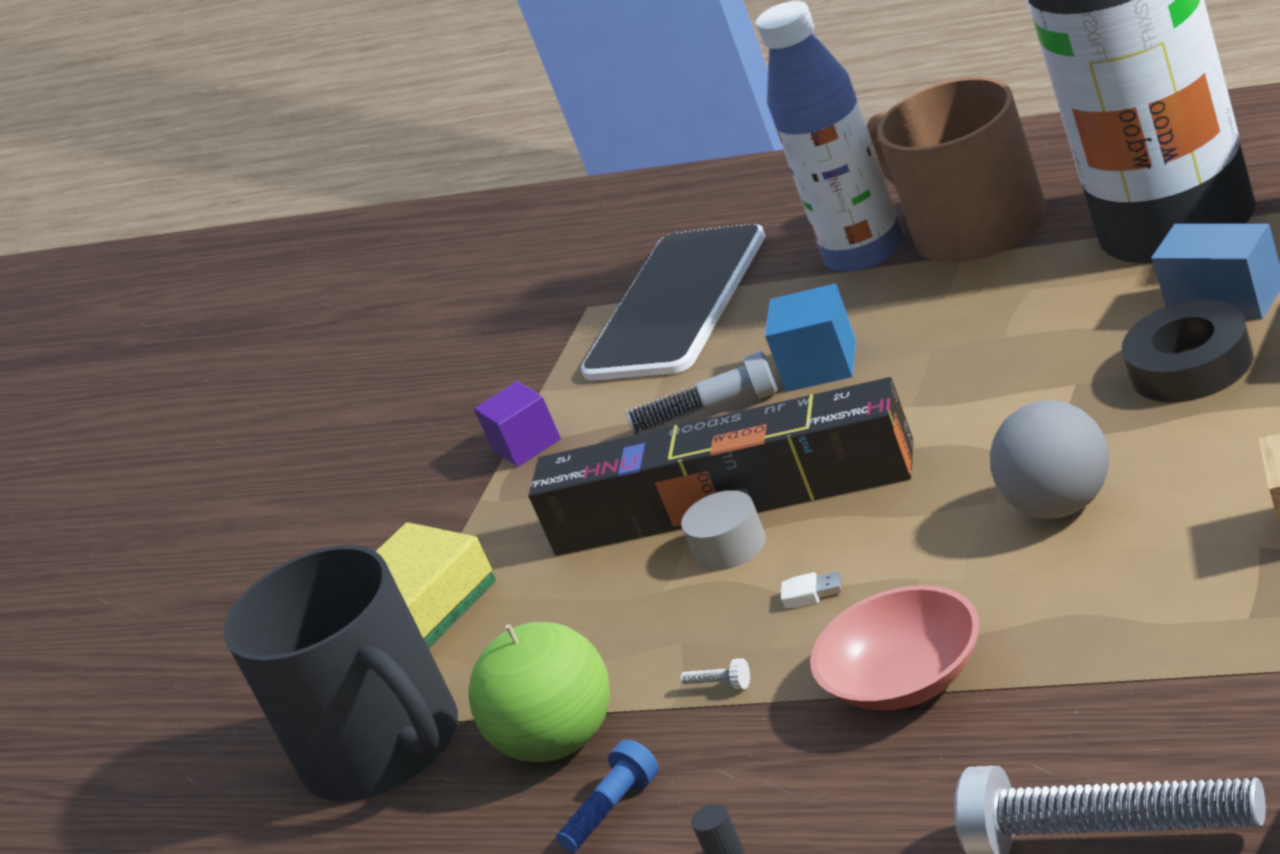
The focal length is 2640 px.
[request] The block located at <1220, 266>: less than 70 centimetres from camera?
[reply] No
[request] Give me the range from the camera to the cap located at <716, 831>. In centimetres, please. No need to be exact. Spell it out.
[reply] One hundred fourteen centimetres
[request] Depth of the phone located at <673, 303> from the viewer, in centimetres? No need to be exact. Spell it out.
[reply] One hundred fifty-seven centimetres
[request] how far away is the surface at <157, 570> from the camera in this shot
In centimetres, please. No need to be exact. Spell it out.
[reply] One hundred fifty-four centimetres
[request] What depth would a depth sensor at the camera report for the surface at <776, 106>, in centimetres? No need to be exact. Spell it out.
[reply] One hundred fifty centimetres
[request] How far does the surface at <1138, 742> lie from the point of view of this shot, in centimetres? No need to be exact. Spell it out.
[reply] One hundred twelve centimetres
